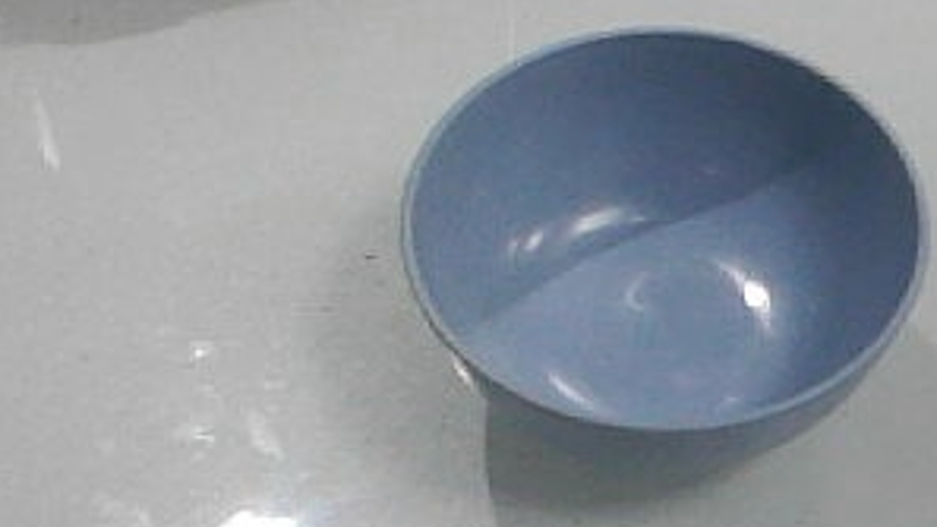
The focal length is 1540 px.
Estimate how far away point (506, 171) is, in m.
0.43
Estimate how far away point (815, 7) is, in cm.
52.2
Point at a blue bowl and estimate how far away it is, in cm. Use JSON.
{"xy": [667, 228], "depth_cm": 45.7}
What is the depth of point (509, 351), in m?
0.43
